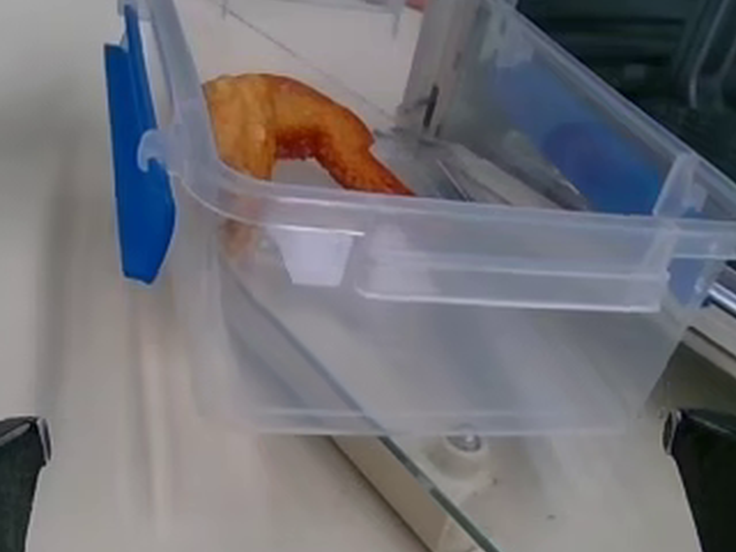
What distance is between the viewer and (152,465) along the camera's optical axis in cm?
25.8

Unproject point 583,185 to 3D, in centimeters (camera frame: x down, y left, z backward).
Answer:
(-3.0, -7.2, -31.7)

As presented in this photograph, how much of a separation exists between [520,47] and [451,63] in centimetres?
4.2

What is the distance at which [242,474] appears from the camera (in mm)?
261

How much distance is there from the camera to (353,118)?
0.344 m

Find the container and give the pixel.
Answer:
(405, 244)

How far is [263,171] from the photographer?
307 millimetres

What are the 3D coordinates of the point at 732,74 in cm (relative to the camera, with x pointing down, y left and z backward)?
(-10.6, -19.4, -50.9)

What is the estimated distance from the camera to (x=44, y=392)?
0.900 ft

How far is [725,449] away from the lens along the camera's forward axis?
0.299ft

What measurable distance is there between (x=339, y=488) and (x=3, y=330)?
126 millimetres

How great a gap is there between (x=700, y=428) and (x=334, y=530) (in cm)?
16.6

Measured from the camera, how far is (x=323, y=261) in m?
0.201

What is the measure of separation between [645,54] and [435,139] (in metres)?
0.147

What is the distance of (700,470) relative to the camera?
3.80 inches
